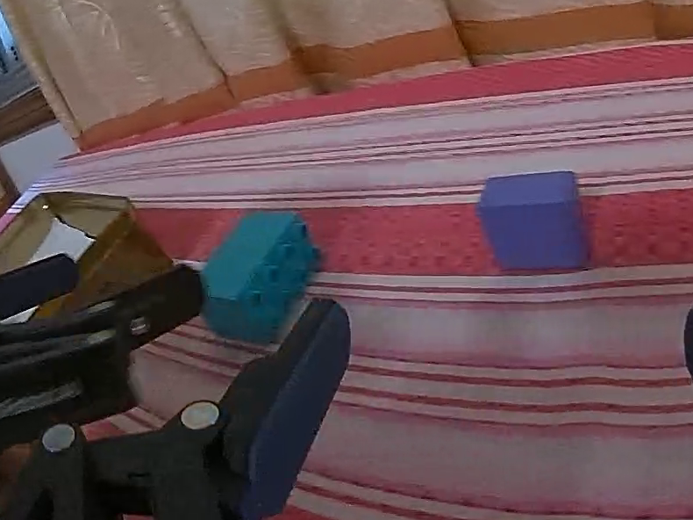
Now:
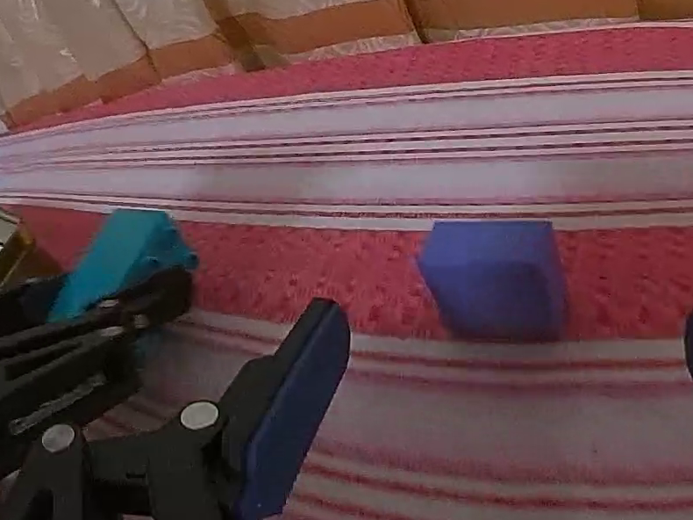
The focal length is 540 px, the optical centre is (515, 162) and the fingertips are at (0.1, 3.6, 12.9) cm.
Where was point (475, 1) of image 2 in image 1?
[516, 29]
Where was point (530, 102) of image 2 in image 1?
[570, 106]
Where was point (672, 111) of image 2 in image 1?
[689, 107]
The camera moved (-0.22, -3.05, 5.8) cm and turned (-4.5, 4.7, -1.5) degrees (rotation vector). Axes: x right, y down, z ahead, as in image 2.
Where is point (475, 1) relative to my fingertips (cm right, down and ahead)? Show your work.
In image 1: (516, 29)
Lens distortion: too large to triangulate
Estimated depth ≈ 35.4 cm
Right of the camera ≈ -2.7 cm
Down from the camera ≈ -10.9 cm
From the fingertips = (right, down, depth) - fingertips = (-2.7, -10.9, 35.4) - (0.1, 3.6, 12.9) = (-2.8, -14.5, 22.5) cm
If I closed now, would that point be between the fingertips? no
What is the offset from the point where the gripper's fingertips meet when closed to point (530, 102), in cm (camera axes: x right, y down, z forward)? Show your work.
In image 1: (570, 106)
Lens distortion: small
Without the rotation = (570, 106) rotated by (4.5, -4.7, 1.5) degrees = (528, 64)
Parallax in y = 64 - 102 = -38 px
Pixels from centre = 64 - 162 = -98 px
Depth = (focal length × move down - pixels from centre × move ahead) / parallax = (540 × (-3.05) - (-98) × 5.8) / (-38) = (-1647 - (-568.4)) / (-38) = -1078.6 / (-38) = 28.4 cm
Right of the camera = (x - centre x) × depth / focal length = (530 - 515) × 28.4 / 540 = 0.8 cm
Down from the camera = (y - centre y) × depth / focal length = (102 - 162) × 28.4 / 540 = -3.2 cm
From the fingertips = (right, down, depth) - fingertips = (0.8, -3.2, 28.4) - (0.1, 3.6, 12.9) = (0.7, -6.8, 15.5) cm
If I closed now, would that point be between the fingertips? no
